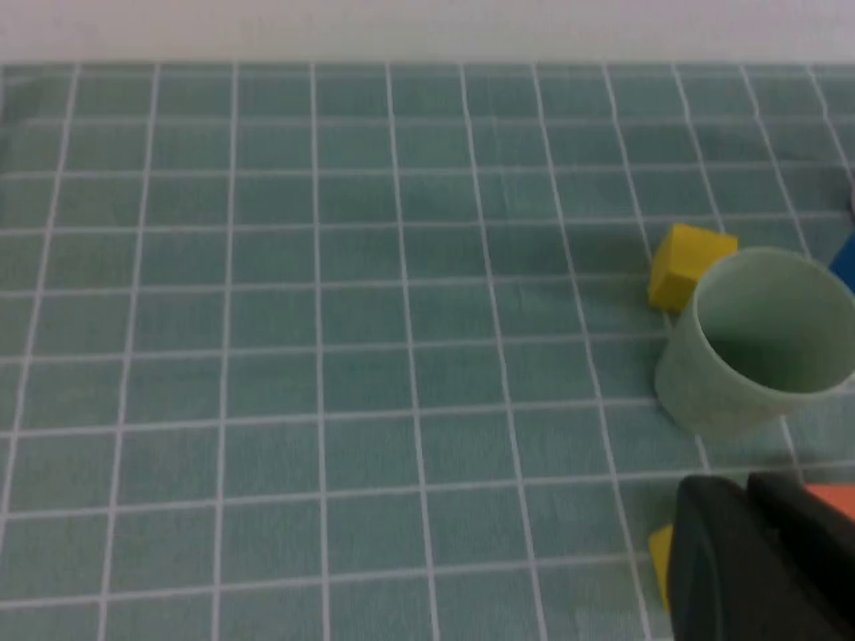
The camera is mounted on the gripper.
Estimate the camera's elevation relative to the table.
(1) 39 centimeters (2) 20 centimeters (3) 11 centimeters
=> 1
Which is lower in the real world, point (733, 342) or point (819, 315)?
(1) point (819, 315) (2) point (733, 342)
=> 2
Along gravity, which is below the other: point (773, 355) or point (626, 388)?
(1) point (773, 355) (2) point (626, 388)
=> 2
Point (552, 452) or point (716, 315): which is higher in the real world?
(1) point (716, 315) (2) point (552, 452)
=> 1
